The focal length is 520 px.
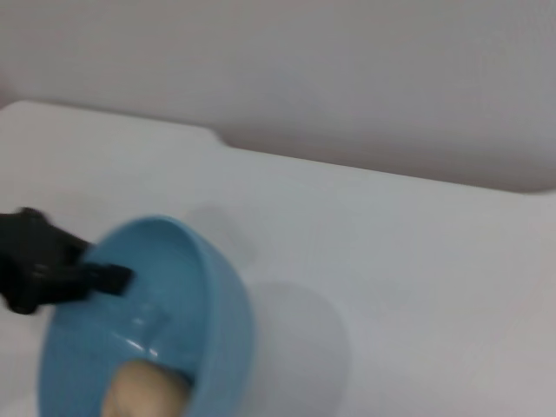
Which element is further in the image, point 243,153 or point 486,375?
point 243,153

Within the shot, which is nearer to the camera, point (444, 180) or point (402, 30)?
point (402, 30)

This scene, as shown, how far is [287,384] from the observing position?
1.241 ft

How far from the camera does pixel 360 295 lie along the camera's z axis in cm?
41.5

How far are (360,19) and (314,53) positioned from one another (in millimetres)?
59

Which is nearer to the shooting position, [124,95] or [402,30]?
[402,30]

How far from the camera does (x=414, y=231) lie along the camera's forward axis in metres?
0.446

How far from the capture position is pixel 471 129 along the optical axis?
455 millimetres

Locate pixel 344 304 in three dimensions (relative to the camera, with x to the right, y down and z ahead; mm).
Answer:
(48, 74, 413)

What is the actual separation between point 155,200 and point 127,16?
18.9cm

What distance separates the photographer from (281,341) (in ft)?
1.325

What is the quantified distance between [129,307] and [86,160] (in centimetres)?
29.3

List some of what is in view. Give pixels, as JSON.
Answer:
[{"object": "bowl", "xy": [227, 322]}, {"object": "pastry", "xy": [143, 392]}]

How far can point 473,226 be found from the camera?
434 millimetres

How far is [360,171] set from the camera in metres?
0.515

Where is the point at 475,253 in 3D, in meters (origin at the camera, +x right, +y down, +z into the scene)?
(0.150, 0.034, 0.415)

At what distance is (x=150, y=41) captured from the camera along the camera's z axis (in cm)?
54.8

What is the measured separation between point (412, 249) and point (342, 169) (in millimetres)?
124
